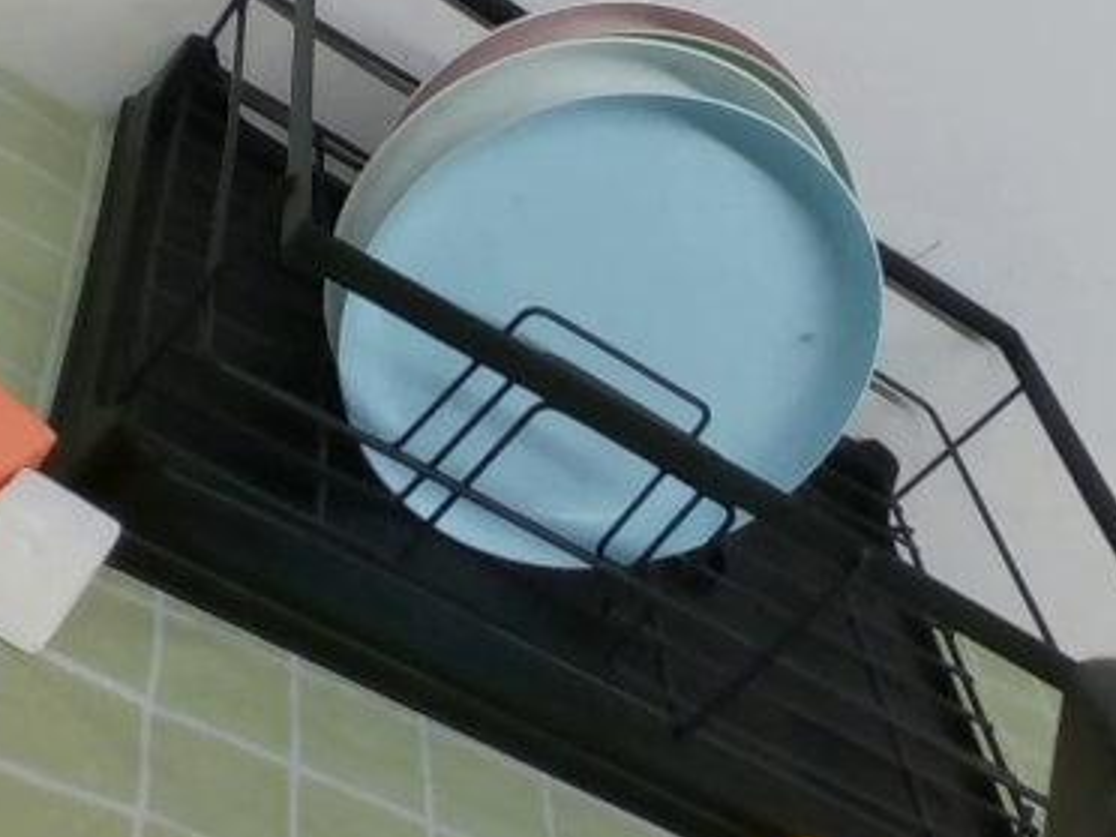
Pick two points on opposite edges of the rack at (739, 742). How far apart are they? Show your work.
Real span: about 45.1 cm
Edges: (114, 151), (989, 721)
Span in the image = sqrt((989 - 114)^2 + (721 - 151)^2) = 1044 px
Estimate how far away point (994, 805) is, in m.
0.758
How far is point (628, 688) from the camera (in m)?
0.649
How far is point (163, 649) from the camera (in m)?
0.542
